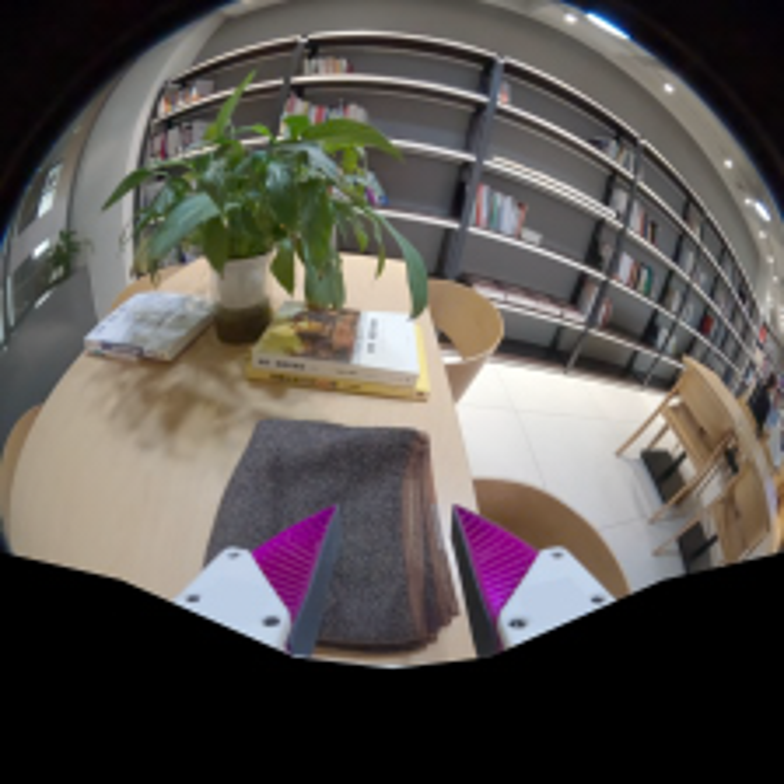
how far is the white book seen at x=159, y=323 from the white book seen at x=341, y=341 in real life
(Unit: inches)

12.4

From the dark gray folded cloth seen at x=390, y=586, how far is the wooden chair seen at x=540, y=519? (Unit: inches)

9.4

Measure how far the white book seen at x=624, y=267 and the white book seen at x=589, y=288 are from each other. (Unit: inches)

14.6

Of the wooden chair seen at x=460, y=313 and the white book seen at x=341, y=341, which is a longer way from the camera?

wooden chair

